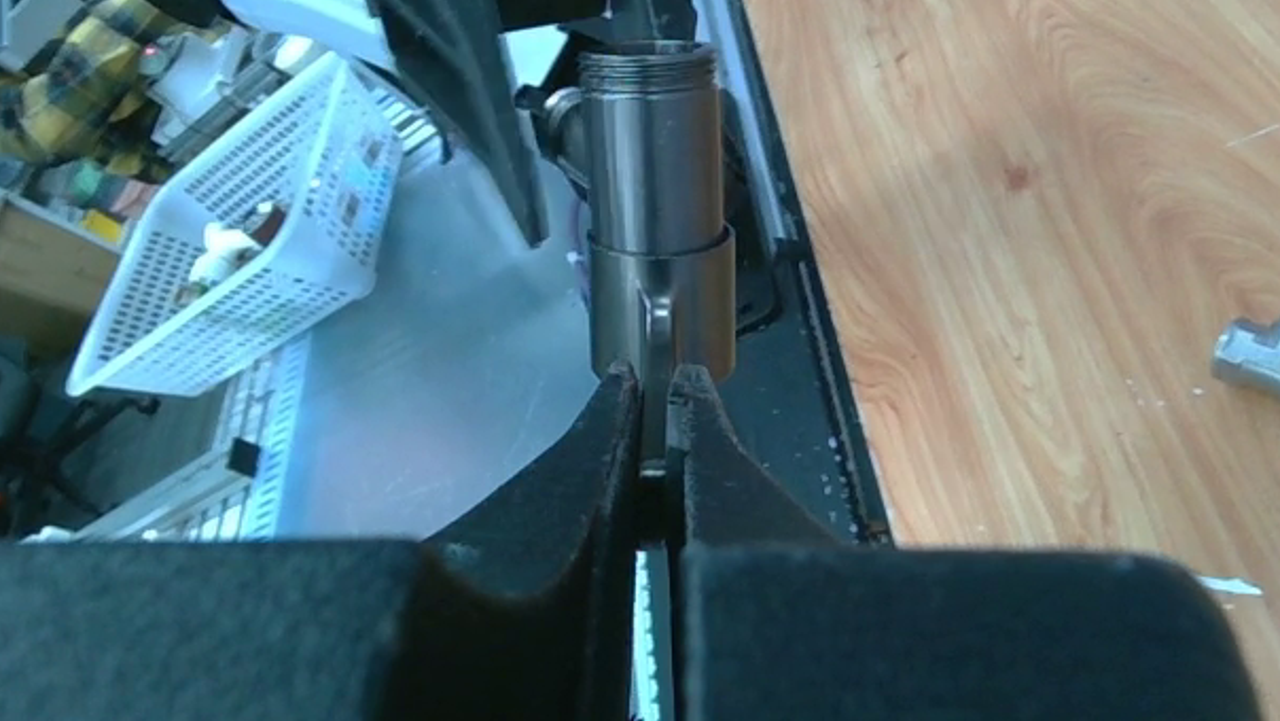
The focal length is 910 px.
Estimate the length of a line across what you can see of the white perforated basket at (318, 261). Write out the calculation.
Physical span ≈ 37.2 cm
Opposite edges: (75, 395), (393, 132)
Apparent span = sqrt((393 - 75)^2 + (395 - 132)^2) = 413 px
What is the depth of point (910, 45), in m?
0.558
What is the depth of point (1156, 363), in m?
0.375
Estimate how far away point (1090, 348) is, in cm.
39.5
